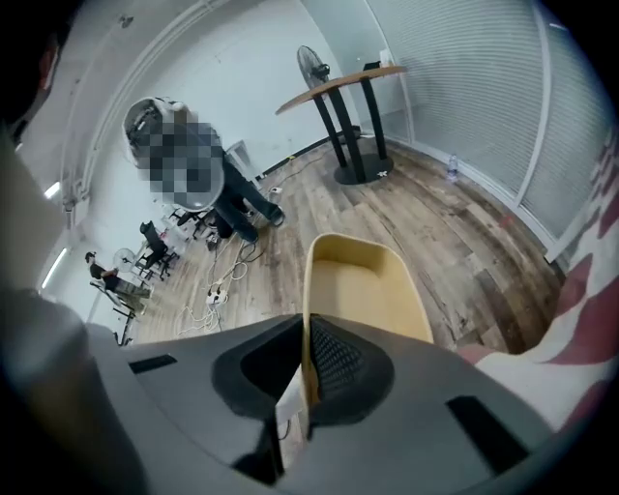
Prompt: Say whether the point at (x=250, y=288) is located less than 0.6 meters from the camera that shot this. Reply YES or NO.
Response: NO.

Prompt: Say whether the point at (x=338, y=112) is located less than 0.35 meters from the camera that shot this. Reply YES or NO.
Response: NO.

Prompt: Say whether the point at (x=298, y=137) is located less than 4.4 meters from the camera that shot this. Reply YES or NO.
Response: YES.

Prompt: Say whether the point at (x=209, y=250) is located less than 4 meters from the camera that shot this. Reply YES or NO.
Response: YES.

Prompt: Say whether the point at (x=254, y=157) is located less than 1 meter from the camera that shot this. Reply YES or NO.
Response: NO.

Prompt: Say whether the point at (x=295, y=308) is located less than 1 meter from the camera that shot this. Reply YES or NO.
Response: YES.

